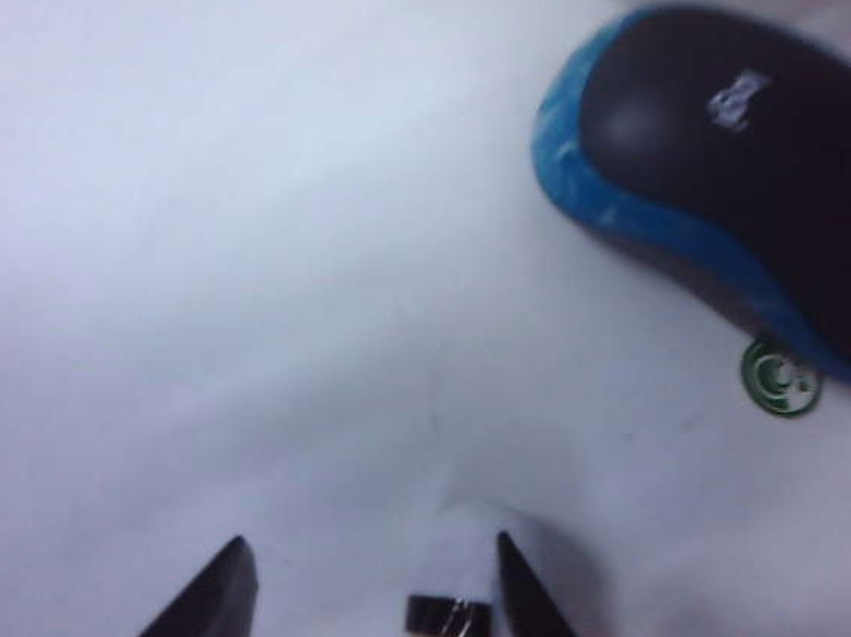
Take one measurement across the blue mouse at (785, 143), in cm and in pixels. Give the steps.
Actual size ≈ 4.6 cm
Edge pixels: (708, 273), (837, 58)
Size in the image = sqrt((837 - 708)^2 + (273 - 58)^2) = 251 px
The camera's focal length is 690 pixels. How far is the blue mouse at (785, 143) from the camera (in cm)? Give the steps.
Distance = focal length * actual size / size in the image = 690 * 4.6 / 251 = 12.6 cm
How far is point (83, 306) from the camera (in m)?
0.15
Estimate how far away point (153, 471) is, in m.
0.15
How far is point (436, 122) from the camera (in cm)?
16.4
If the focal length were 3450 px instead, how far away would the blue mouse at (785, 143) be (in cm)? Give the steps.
Distance = focal length * actual size / size in the image = 3450 * 4.6 / 251 = 63.2 cm
